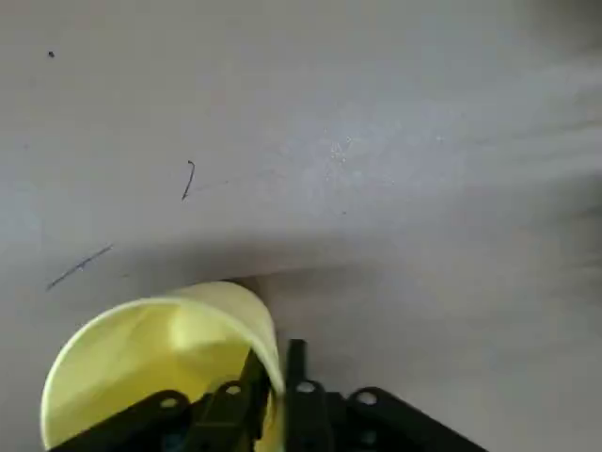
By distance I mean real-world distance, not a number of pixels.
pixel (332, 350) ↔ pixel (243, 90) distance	14 cm
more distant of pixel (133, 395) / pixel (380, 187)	pixel (380, 187)
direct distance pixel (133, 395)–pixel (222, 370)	4 cm
